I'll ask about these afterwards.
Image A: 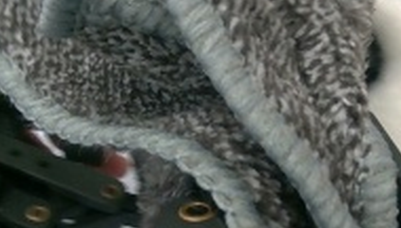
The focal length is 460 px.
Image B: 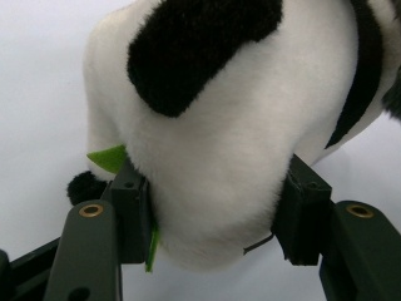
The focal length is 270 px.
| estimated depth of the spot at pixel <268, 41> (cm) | 9 |
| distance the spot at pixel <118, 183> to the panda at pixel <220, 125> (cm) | 3 |
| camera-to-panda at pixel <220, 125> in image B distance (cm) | 8 |
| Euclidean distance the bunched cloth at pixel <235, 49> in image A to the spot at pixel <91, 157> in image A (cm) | 12 |
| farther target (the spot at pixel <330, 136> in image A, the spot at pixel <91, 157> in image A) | spot at pixel <91, 157> in image A |
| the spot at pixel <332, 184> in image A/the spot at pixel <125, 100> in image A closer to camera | spot at pixel <332, 184> in image A |
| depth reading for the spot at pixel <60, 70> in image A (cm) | 9 |
